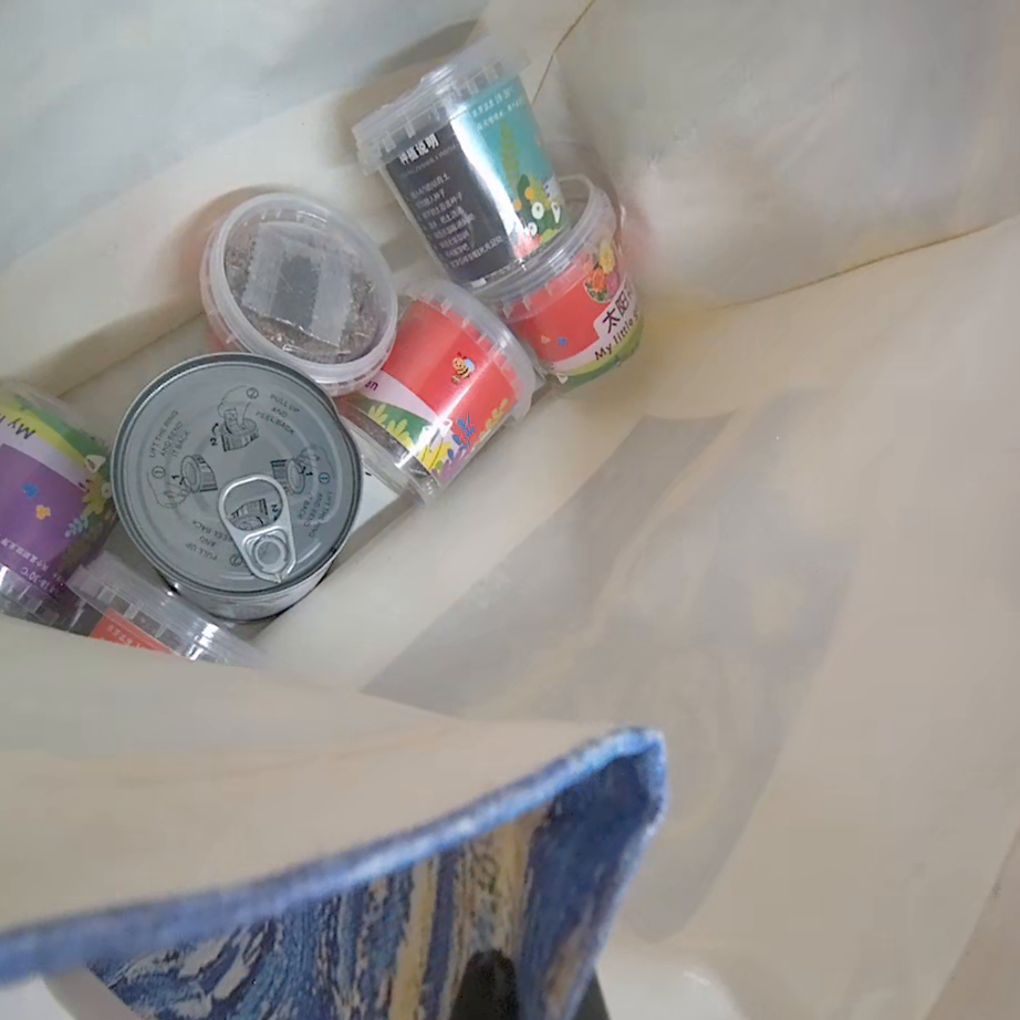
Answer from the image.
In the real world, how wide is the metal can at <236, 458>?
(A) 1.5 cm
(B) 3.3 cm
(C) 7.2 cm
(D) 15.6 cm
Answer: (C)
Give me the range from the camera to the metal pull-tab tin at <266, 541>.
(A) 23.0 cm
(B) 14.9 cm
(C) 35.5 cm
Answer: (A)
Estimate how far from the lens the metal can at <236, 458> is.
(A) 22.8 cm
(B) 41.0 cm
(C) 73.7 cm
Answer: (A)
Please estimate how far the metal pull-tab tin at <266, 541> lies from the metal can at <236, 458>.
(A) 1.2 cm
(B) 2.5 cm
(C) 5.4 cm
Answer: (B)
